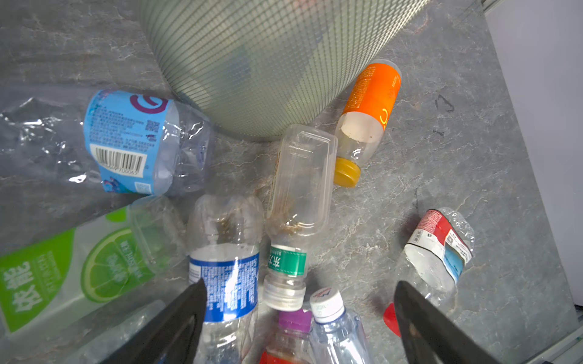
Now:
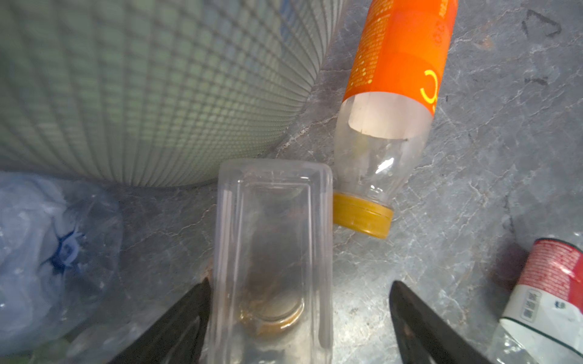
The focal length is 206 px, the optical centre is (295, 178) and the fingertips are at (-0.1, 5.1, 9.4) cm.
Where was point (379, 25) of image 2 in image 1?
[365, 82]
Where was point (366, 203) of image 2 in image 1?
[349, 162]
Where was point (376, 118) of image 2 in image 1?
[357, 126]
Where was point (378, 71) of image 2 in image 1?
[362, 103]
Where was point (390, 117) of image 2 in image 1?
[365, 126]
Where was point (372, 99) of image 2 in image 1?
[357, 115]
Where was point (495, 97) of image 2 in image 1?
[417, 135]
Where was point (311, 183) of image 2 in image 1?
[329, 142]
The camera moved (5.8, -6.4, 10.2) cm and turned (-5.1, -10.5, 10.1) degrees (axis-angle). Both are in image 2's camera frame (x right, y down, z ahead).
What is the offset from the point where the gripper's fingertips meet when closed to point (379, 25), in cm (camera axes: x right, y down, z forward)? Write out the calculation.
In image 1: (365, 82)
Lens distortion: small, but non-square pixels can throw off triangulation
Estimated depth ≈ 12.7 cm
Right of the camera ≈ 5.2 cm
Down from the camera ≈ -8.9 cm
Offset = (right, down, depth) − fingertips = (5.2, -8.9, 12.7) − (-0.1, 5.1, 9.4) = (5.3, -14.0, 3.3) cm
If I closed now, would that point be between the fingertips? no
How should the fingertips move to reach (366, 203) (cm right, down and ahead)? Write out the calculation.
In image 1: (349, 162)
Lens distortion: small
Without the rotation = (349, 162) rotated by (5.1, 10.5, -10.1) degrees = (387, 128)
Parallax in y = 128 − 203 = -75 px
Pixels from centre = 128 − 178 = -50 px
Depth = (focal length × move down − pixels from centre × move ahead) / parallax = (206 × (-6.4) − (-50) × 10.2) / (-75) = (-1318.4 − (-510)) / (-75) = -808.4 / (-75) = 10.8 cm
Right of the camera = (x − centre x) × depth / focal length = (366 − 295) × 10.8 / 206 = 3.7 cm
Down from the camera = (y − centre y) × depth / focal length = (203 − 178) × 10.8 / 206 = 1.3 cm
Offset = (right, down, depth) − fingertips = (3.7, 1.3, 10.8) − (-0.1, 5.1, 9.4) = (3.8, -3.8, 1.4) cm
If I closed now, would that point be between the fingertips? no
